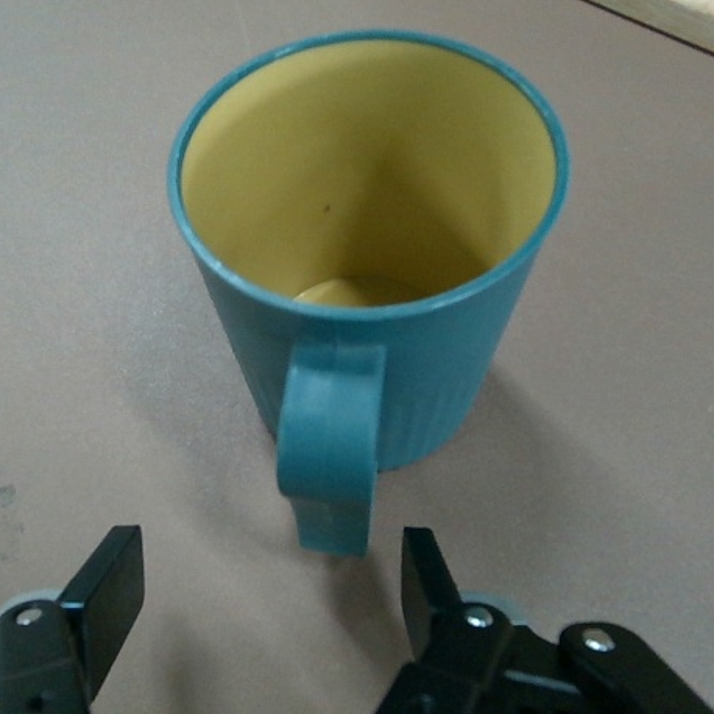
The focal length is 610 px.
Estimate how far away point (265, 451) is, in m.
0.196
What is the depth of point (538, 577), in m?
0.171
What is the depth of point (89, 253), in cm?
24.3
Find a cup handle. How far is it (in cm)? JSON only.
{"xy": [332, 449], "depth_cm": 10.8}
